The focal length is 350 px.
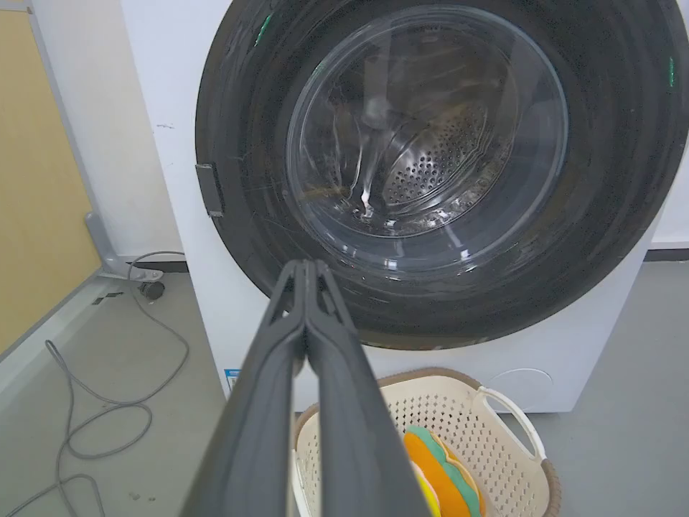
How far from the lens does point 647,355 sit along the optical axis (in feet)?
2.55

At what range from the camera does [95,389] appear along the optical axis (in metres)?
0.73

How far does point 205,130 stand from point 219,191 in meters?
0.07

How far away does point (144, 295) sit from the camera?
1018 mm

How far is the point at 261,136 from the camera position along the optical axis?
380 millimetres

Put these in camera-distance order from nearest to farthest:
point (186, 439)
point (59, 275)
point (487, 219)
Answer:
1. point (487, 219)
2. point (186, 439)
3. point (59, 275)

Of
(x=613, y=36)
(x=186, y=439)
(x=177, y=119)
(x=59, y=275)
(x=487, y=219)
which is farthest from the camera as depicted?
(x=59, y=275)

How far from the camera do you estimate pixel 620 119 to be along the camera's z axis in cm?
33.8

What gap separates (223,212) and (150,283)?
769 millimetres

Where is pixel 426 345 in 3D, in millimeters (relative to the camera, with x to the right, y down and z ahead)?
(108, 116, 482)

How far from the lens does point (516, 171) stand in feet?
1.46

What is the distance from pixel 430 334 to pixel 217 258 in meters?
0.30

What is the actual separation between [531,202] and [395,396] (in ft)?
1.11

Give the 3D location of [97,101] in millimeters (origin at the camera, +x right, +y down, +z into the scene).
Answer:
(-629, -401, 818)

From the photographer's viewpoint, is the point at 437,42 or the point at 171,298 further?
the point at 171,298

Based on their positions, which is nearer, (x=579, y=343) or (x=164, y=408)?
(x=579, y=343)

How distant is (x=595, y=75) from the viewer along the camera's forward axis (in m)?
0.33

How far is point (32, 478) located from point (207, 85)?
2.427 feet

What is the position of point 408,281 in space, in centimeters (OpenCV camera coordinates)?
(8.1, 3.1, 46.8)

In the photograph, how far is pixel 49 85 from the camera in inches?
30.21

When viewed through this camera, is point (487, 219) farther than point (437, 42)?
Yes

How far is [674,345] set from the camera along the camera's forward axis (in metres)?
0.80

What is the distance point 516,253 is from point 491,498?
1.152 ft
